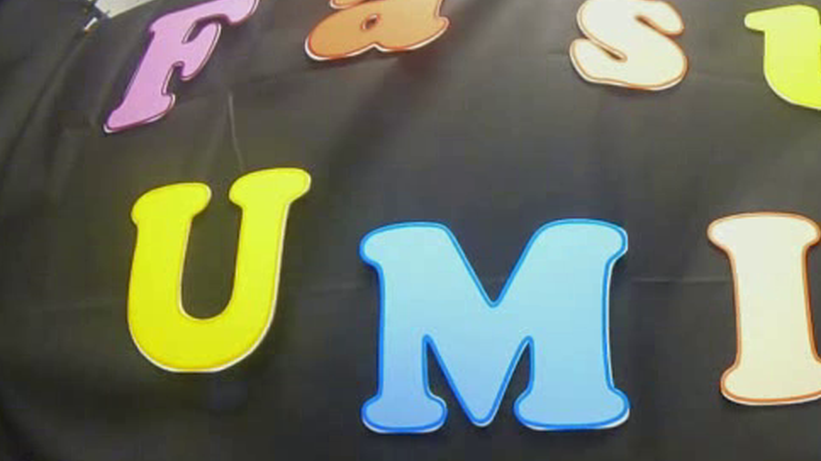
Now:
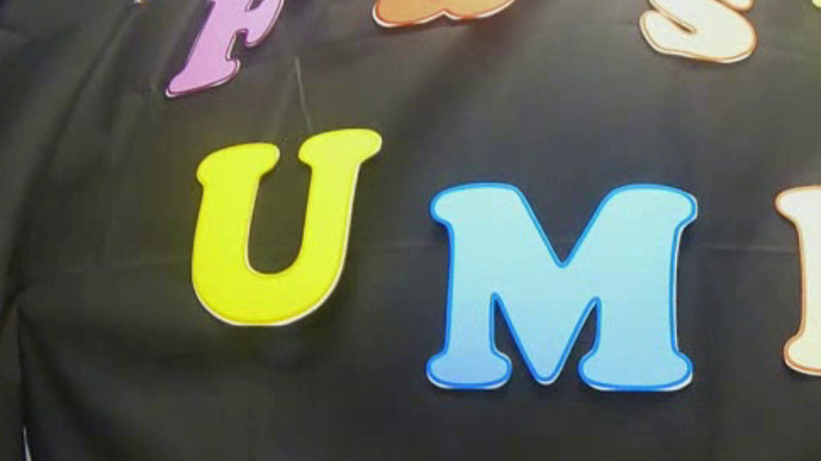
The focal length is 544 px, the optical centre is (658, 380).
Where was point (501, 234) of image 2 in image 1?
[431, 275]
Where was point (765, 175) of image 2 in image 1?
[696, 204]
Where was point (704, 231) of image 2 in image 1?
[636, 264]
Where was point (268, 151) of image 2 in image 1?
[200, 191]
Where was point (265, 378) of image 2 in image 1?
[205, 425]
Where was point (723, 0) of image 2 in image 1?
[654, 25]
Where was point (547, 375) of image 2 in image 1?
[482, 417]
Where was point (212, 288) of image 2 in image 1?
[149, 334]
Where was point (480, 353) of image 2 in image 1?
[415, 396]
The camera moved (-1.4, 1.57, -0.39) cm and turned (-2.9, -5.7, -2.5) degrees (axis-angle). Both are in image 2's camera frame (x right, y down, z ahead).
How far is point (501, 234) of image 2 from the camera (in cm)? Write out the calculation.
In image 1: (431, 275)
Lens distortion: too large to triangulate
Depth ≈ 64.2 cm
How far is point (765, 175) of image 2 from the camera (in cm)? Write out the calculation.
In image 1: (696, 204)
Lens distortion: too large to triangulate
Depth ≈ 68.9 cm
